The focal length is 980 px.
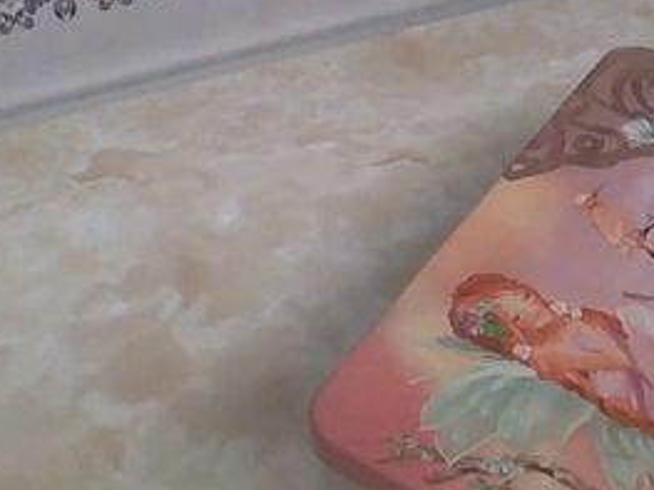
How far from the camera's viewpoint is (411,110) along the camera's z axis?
1.793 ft

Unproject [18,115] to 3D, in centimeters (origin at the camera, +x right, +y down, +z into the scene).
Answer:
(-18.7, -7.9, 58.2)

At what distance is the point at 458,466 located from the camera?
11.21 inches

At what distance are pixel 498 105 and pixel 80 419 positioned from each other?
285mm

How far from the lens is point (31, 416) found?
40.9 cm

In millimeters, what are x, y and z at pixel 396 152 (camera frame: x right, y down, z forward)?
(37, -49, 521)

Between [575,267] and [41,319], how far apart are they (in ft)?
0.798

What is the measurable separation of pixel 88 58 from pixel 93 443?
0.279 metres

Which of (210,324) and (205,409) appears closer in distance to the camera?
(205,409)

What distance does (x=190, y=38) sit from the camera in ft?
1.987

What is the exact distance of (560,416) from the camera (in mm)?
295

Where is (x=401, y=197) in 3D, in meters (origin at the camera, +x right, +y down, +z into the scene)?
(0.037, -0.024, 0.495)

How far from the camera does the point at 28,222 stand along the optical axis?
19.49 inches

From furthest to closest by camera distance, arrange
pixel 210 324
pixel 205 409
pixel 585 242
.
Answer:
pixel 210 324
pixel 205 409
pixel 585 242

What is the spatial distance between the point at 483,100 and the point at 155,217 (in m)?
0.195

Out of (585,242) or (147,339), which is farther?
(147,339)

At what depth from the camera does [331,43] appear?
61.6 cm

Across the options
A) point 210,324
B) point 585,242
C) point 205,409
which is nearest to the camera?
point 585,242

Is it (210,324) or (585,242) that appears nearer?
(585,242)

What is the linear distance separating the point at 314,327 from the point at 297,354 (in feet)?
0.055

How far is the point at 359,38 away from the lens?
2.034 ft

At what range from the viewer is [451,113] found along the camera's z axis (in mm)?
543

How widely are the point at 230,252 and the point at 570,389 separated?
0.213 m
